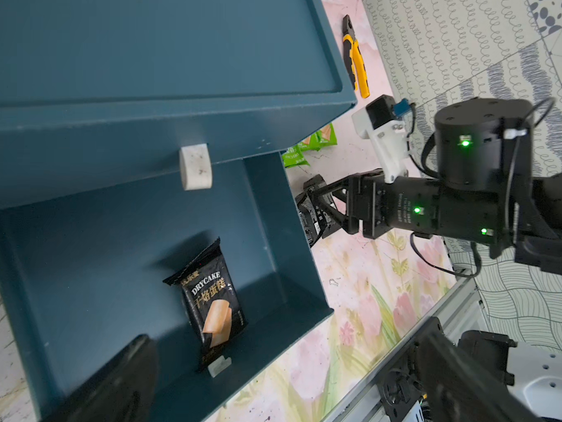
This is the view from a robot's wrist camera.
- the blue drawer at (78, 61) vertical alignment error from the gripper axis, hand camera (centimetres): 8.3 up
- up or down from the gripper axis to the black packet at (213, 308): down
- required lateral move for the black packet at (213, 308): left
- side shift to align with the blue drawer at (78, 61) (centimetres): 6.9 left
